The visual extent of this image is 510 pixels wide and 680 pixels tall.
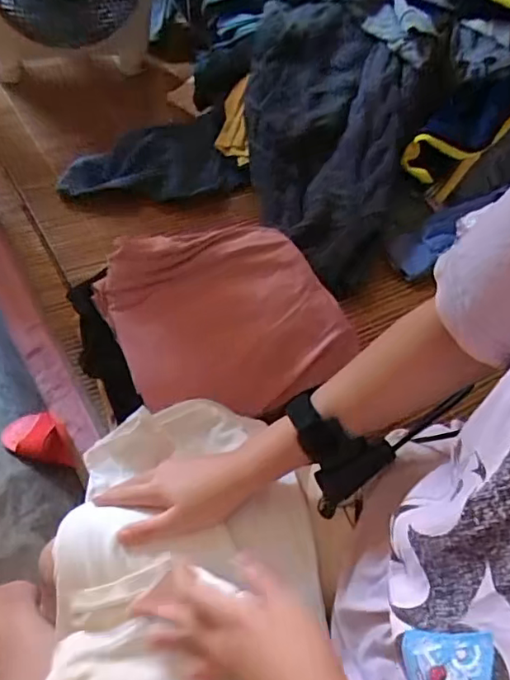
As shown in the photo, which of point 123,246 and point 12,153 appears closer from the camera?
point 123,246

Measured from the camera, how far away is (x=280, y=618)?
0.340 m

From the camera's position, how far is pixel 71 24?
105.6cm

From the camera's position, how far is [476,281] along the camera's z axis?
1.151 feet

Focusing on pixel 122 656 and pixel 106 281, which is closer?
pixel 122 656

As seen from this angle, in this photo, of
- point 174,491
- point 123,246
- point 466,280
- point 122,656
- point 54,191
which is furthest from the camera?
point 54,191

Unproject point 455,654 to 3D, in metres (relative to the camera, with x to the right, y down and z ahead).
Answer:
(0.099, 0.156, 0.273)

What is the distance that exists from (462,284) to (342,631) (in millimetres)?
287

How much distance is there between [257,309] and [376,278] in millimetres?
272

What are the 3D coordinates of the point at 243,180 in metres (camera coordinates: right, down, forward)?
(-0.021, -0.264, 0.959)

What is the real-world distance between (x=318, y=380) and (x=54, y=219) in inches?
18.41

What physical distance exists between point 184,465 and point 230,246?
0.290m

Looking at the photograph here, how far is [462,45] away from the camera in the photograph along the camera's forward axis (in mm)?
1008

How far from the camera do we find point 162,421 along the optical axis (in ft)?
1.890

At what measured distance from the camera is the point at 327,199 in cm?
88.7

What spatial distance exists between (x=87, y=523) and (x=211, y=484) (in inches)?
4.90

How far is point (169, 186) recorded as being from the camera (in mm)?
918

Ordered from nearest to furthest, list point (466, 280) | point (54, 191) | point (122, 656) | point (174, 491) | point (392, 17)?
point (466, 280), point (122, 656), point (174, 491), point (54, 191), point (392, 17)

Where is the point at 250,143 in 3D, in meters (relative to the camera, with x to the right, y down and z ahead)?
(-0.010, -0.322, 0.950)

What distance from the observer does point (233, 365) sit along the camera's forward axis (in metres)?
0.633

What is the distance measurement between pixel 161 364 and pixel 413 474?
0.288 meters

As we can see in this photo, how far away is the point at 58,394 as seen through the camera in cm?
68.3

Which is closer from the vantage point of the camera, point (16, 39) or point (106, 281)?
point (106, 281)
